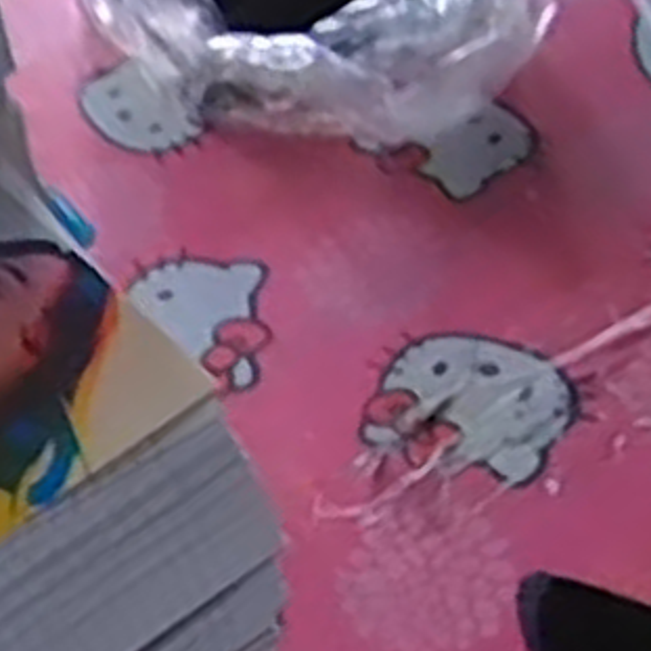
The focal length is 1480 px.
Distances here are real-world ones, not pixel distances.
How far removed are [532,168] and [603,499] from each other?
18.9 cm

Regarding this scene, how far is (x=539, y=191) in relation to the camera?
0.707 metres

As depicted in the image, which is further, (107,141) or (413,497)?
(107,141)

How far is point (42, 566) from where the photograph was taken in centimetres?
39.1

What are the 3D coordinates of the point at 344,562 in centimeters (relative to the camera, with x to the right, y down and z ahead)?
(0.7, 9.0, 58.1)

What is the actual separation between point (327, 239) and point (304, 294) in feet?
0.117

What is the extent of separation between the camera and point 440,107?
2.442 feet

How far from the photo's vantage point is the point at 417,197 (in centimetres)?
70.7

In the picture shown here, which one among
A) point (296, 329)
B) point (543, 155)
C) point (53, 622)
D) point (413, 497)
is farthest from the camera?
point (543, 155)

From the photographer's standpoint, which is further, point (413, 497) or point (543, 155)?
point (543, 155)

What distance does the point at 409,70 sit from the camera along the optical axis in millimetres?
732

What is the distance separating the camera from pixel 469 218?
69.8 centimetres

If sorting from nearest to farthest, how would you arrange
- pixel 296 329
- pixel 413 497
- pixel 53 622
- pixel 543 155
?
pixel 53 622 → pixel 413 497 → pixel 296 329 → pixel 543 155

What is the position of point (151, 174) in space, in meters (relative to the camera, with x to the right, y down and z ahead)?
(-0.086, -0.074, 0.725)

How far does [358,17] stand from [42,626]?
43.2 cm

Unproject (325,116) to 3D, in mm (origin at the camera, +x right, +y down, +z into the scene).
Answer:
(0, -104, 727)

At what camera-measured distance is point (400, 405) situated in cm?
62.5

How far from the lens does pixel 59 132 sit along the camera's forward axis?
76.0 centimetres

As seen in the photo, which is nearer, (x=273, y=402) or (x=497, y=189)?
(x=273, y=402)

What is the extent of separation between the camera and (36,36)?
80.4 centimetres

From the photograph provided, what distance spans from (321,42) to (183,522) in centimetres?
37.8

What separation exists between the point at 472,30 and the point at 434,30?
0.91 inches

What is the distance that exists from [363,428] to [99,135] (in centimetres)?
23.4
